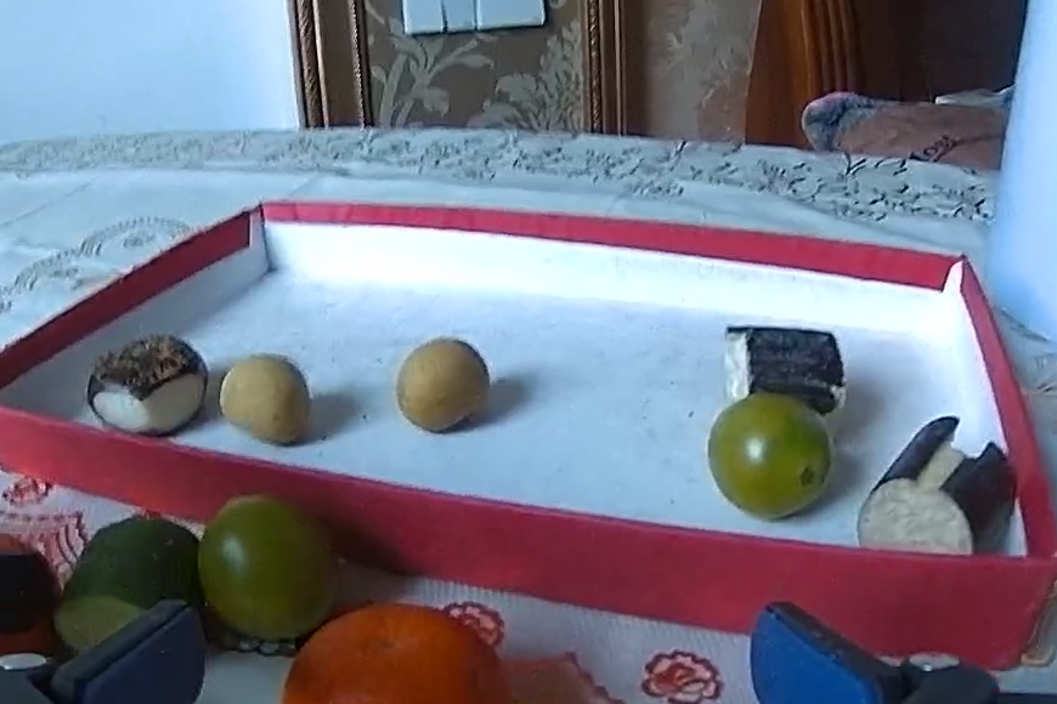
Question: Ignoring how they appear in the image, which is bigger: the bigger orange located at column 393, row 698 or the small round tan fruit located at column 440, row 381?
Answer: The bigger orange.

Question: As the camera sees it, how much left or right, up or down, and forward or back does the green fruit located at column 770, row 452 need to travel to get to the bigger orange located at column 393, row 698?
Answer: Left by 3.6 inches, then down by 1.5 inches, then back by 2.7 inches.

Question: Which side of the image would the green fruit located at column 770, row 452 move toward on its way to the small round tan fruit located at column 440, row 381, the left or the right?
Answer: Left.

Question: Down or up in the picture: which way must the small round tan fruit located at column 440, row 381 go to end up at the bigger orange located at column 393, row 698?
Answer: Down.

